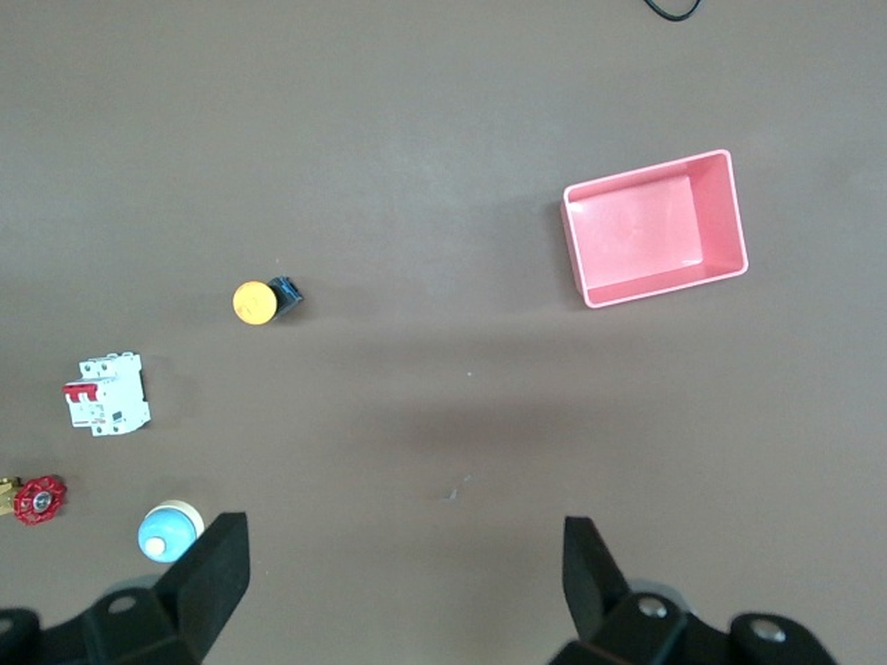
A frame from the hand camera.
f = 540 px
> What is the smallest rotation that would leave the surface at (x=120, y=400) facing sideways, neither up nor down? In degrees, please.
1
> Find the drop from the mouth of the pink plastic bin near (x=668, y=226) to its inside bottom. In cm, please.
6
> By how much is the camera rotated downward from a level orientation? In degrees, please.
81
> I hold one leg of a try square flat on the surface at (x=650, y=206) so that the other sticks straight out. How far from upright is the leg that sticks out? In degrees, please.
1
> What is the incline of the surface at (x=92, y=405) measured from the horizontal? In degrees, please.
10
